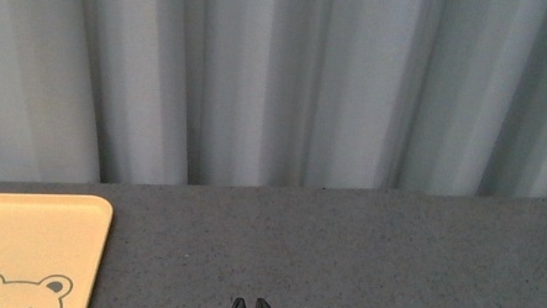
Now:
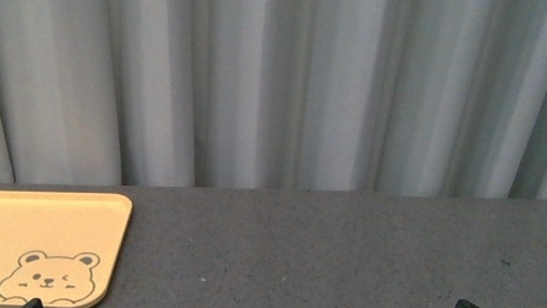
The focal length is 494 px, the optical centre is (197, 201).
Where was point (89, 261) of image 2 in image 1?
[59, 287]
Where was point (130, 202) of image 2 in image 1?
[110, 206]
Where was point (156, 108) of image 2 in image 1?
[140, 90]
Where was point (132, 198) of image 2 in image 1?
[113, 200]
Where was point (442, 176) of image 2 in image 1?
[479, 171]
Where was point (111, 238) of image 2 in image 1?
[87, 254]
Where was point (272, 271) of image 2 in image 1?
[289, 298]
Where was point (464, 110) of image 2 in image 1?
[512, 94]
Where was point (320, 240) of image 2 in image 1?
[344, 255]
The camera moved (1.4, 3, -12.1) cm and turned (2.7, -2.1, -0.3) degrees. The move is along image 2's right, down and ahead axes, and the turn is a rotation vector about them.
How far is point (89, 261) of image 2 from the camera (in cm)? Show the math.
In image 1: (59, 287)
Lens distortion: small
With the camera's turn undone = (59, 287) rotated by (-2.7, 2.1, 0.3) degrees = (77, 310)
Parallax in y = 310 - 261 = 49 px
Pixels from centre = 310 - 201 = 109 px
Depth = (focal length * move down - pixels from centre * move ahead) / parallax = (494 * 3 - 109 * (-12.1)) / 49 = (1482 - (-1318.9)) / 49 = 2800.9 / 49 = 57.2 cm
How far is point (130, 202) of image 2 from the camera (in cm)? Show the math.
In image 1: (110, 206)
Lens distortion: small
With the camera's turn undone = (110, 206) rotated by (-2.7, 2.1, 0.3) degrees = (128, 229)
Parallax in y = 229 - 202 = 27 px
Pixels from centre = 229 - 201 = 28 px
Depth = (focal length * move down - pixels from centre * move ahead) / parallax = (494 * 3 - 28 * (-12.1)) / 27 = (1482 - (-338.8)) / 27 = 1820.8 / 27 = 67.4 cm
